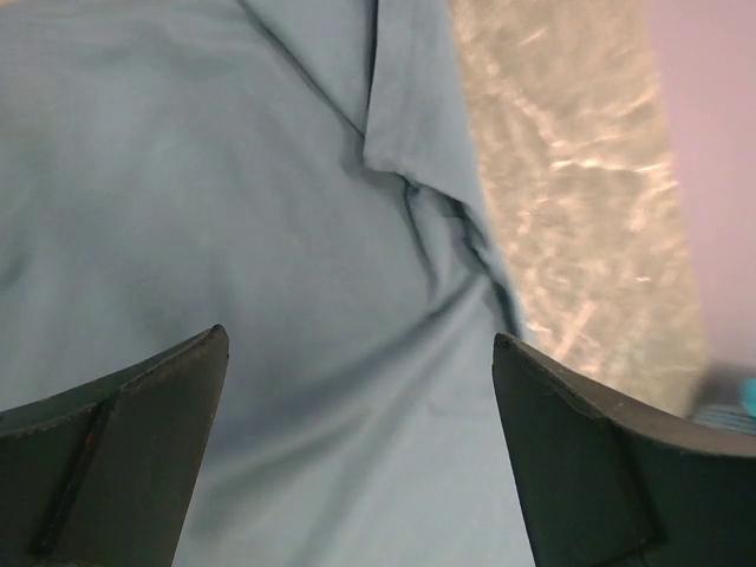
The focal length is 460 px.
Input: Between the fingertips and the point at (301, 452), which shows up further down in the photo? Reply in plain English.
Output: The point at (301, 452) is further down in the photo.
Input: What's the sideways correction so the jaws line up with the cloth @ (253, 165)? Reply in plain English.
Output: Relative to the jaws, the side-to-side position of the cloth @ (253, 165) is 0.057 meters left.
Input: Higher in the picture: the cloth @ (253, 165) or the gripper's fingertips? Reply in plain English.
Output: In the picture, the cloth @ (253, 165) appears higher than the gripper's fingertips.
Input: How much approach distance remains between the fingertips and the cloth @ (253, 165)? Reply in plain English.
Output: Ignoring sideways offset, the cloth @ (253, 165) is ahead of the fingertips along the approach axis by 0.110 meters.
